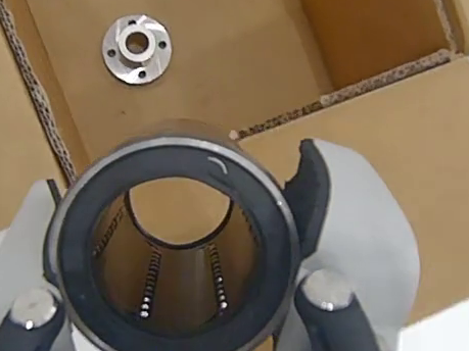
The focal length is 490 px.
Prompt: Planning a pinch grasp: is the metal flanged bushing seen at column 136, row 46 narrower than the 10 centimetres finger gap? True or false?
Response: True

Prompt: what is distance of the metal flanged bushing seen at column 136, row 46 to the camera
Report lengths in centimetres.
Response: 39.6 centimetres

